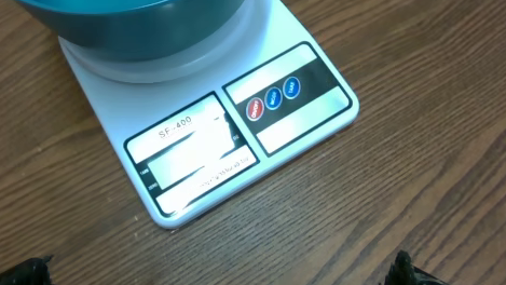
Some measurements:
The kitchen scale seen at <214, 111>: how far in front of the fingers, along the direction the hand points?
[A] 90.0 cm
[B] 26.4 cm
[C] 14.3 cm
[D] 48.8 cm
C

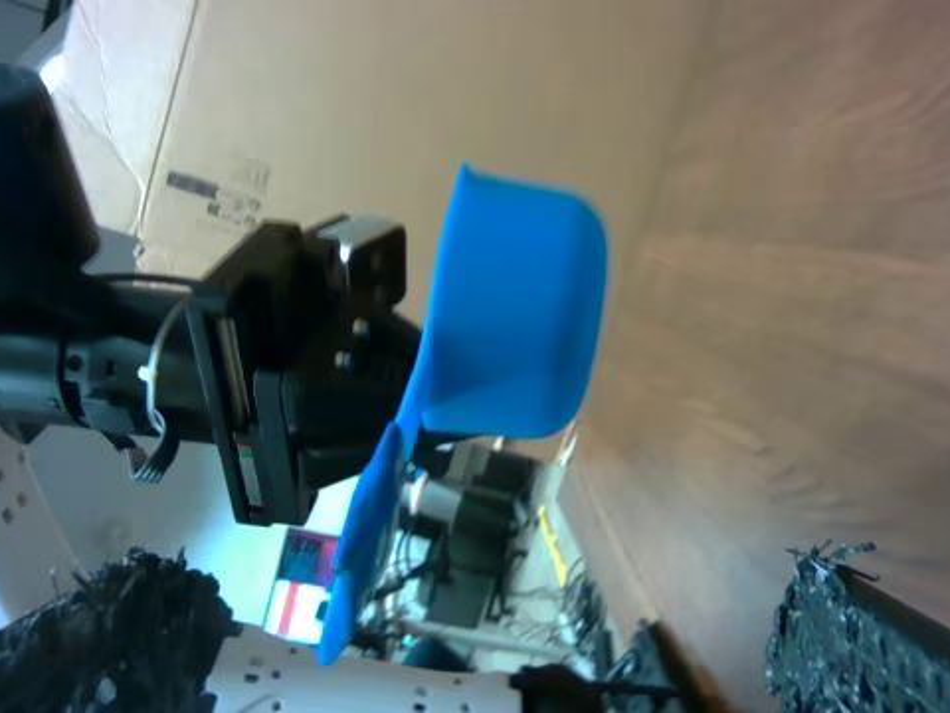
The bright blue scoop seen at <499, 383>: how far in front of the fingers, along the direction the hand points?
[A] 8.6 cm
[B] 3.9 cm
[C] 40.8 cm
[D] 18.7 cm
A

